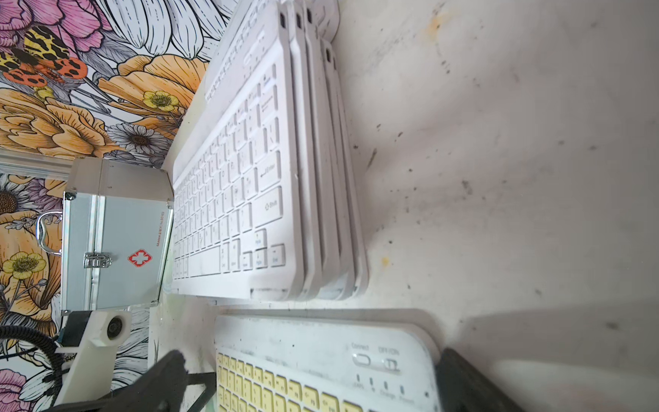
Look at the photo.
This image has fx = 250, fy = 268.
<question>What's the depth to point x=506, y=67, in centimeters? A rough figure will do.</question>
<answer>Its depth is about 10 centimeters.</answer>
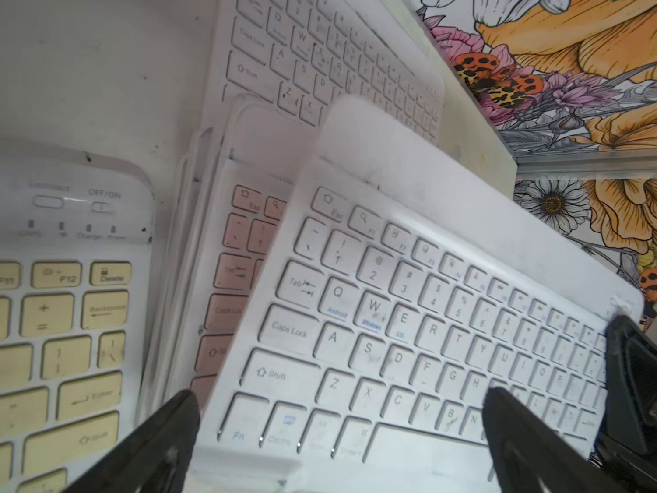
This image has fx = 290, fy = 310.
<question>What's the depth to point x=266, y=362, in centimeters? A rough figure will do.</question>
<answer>Its depth is about 11 centimeters.</answer>
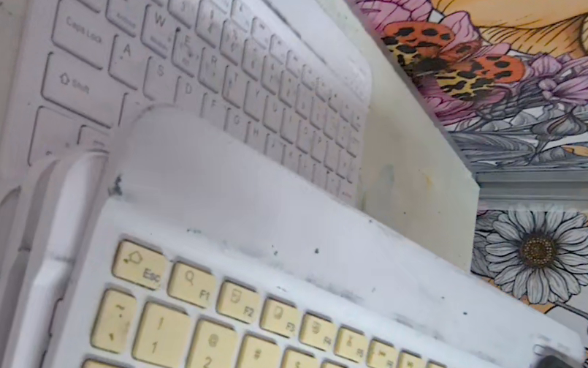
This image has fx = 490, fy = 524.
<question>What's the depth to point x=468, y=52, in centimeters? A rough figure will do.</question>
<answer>Its depth is about 45 centimeters.</answer>
